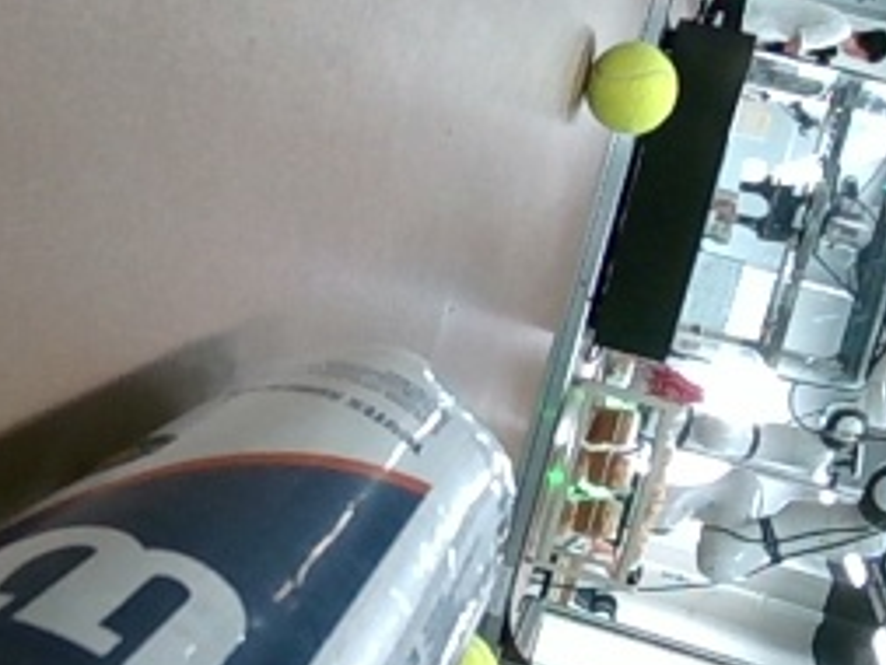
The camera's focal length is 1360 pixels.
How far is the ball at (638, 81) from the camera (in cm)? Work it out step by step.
True size ≈ 6.6 cm
Edge pixels: (600, 120), (664, 56)
Size in the image = √((664 - 600)² + (120 - 56)²) = 91 px
Depth = focal length × true size / size in the image = 1360 × 6.6 / 91 = 98.6 cm
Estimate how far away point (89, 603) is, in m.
0.156
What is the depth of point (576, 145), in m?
1.037
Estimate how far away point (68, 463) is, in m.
0.241
